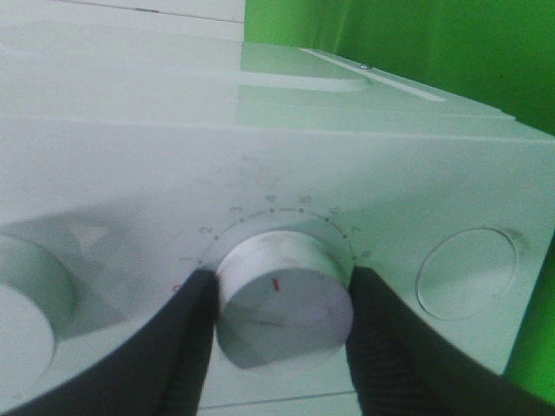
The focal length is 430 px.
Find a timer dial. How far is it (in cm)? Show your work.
Position in the image: (287, 317)
Edge pixels: (219, 309), (343, 280)
Apparent size = √((343 − 219)² + (309 − 280)²) = 127 px
True size ≈ 3.1 cm
Distance = focal length × true size / apparent size = 430 × 3.1 / 127 = 10.5 cm
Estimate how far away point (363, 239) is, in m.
0.123
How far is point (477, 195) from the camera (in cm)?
12.8
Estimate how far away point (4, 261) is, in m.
0.098
